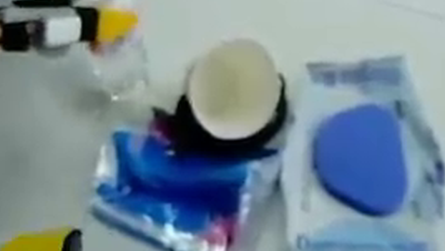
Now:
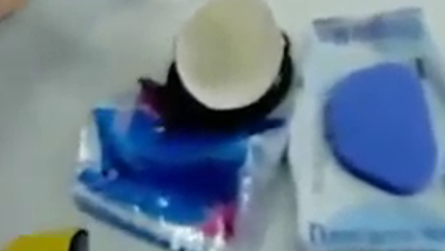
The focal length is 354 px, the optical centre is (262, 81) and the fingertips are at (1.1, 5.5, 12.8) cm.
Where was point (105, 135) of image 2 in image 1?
[122, 155]
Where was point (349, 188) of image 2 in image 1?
[331, 208]
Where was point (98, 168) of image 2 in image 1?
[114, 184]
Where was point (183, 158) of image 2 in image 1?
[191, 178]
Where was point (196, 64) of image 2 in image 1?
[205, 99]
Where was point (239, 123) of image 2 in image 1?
[240, 151]
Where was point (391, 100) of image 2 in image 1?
[370, 136]
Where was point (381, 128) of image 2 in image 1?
[360, 160]
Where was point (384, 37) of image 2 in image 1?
[368, 81]
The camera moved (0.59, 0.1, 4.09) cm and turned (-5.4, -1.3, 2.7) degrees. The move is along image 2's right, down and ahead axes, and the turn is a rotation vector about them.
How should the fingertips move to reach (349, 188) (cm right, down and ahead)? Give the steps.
Same point in image 1: (331, 208)
Lens distortion: too large to triangulate
Estimated depth ≈ 19.8 cm
Right of the camera ≈ 5.2 cm
Down from the camera ≈ 6.3 cm
From the fingertips = (right, down, depth) - fingertips = (5.2, 6.3, 19.8) - (1.1, 5.5, 12.8) = (4.1, 0.8, 7.0) cm
Would closing now pinch that exact spot? no
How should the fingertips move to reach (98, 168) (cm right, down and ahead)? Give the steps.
Same point in image 1: (114, 184)
Lens distortion: large, but it mostly cancels out here
Corrected for the turn = (114, 184) rotated by (5.4, 1.3, -2.7) degrees = (131, 154)
Disparity in x = 131 - 98 = 33 px
Pixels from centre = 131 - 262 = -131 px
Depth = (focal length × move right - pixels from centre × move ahead) / disparity = (354 × 0.59 - (-131) × 4.09) / 33 = (208.86 - (-535.79)) / 33 = 744.65 / 33 = 22.6 cm
Right of the camera ≈ -11.6 cm
Down from the camera ≈ 6.2 cm
From the fingertips = (right, down, depth) - fingertips = (-11.6, 6.2, 22.6) - (1.1, 5.5, 12.8) = (-12.7, 0.7, 9.8) cm
Would closing now pinch that exact spot? no
